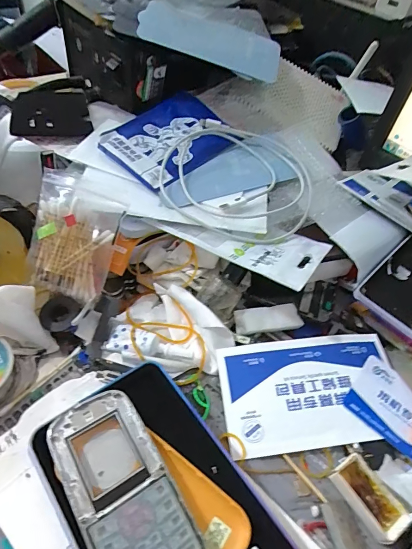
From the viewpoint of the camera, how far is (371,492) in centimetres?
23.6

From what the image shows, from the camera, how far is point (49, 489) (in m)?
0.209

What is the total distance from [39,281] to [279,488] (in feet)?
0.779

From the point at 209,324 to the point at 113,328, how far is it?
3.03 inches

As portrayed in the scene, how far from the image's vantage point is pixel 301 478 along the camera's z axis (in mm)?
246

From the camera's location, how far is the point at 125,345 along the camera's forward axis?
28.0 centimetres

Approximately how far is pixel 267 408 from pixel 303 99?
0.364 meters

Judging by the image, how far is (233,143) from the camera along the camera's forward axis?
0.386 metres

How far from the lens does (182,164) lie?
1.162 ft

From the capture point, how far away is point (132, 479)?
0.698ft

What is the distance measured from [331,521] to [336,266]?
0.678 feet

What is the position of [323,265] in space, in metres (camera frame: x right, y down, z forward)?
(0.110, -0.009, 0.338)

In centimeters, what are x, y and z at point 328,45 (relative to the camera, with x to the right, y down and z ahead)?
(16.1, -29.9, 47.6)

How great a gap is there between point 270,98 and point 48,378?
374 mm

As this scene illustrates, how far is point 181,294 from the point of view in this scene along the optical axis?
30.3cm

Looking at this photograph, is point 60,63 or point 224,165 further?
point 60,63

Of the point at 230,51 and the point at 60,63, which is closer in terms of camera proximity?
the point at 230,51

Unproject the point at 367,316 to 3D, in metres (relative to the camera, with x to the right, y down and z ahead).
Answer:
(0.144, 0.038, 0.319)

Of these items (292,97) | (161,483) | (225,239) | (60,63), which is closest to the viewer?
(161,483)

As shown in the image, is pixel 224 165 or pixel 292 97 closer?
pixel 224 165

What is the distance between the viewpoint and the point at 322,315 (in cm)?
32.6

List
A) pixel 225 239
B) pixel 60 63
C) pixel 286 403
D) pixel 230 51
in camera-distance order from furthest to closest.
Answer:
pixel 60 63 > pixel 230 51 > pixel 225 239 > pixel 286 403

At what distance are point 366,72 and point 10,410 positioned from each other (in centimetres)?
53.5
